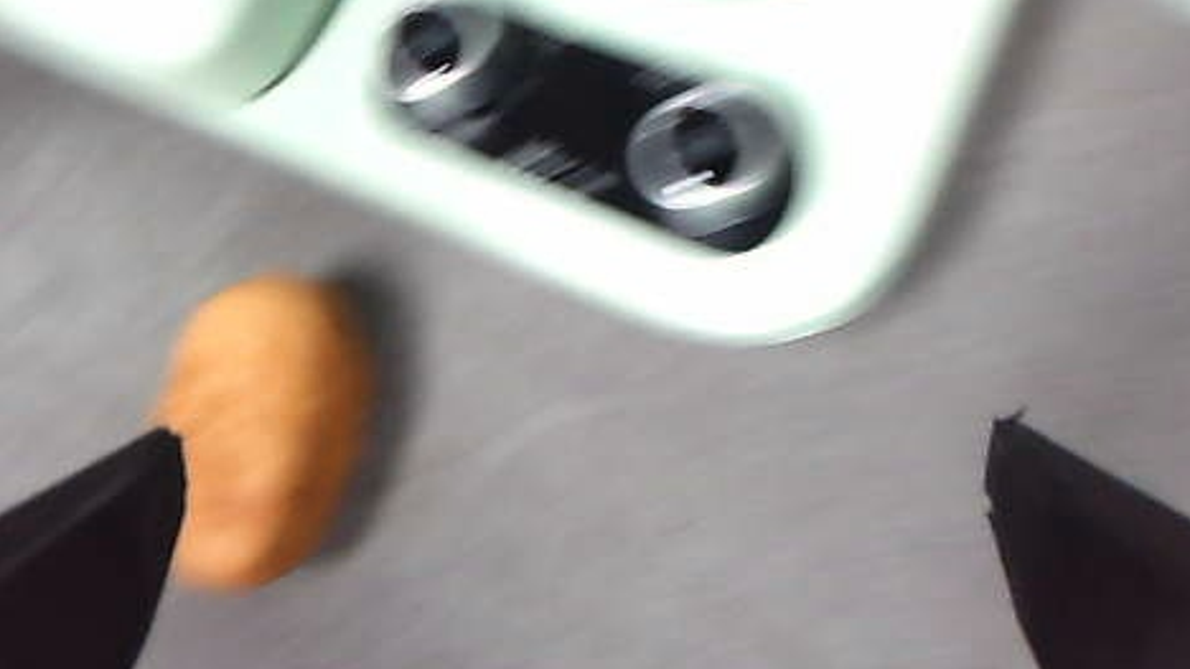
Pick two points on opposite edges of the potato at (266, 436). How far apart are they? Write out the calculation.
True span: about 8.9 cm
Edge pixels: (266, 275), (266, 583)
Span in the image = 583 - 275 = 308 px
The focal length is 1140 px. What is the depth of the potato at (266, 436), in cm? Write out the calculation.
Depth = focal length * true span / span in the image = 1140 * 8.9 / 308 = 32.9 cm
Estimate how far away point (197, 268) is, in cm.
40.4
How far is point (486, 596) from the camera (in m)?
0.34
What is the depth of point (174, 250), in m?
0.41
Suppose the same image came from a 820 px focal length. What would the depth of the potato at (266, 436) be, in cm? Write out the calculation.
Depth = focal length * true span / span in the image = 820 * 8.9 / 308 = 23.7 cm
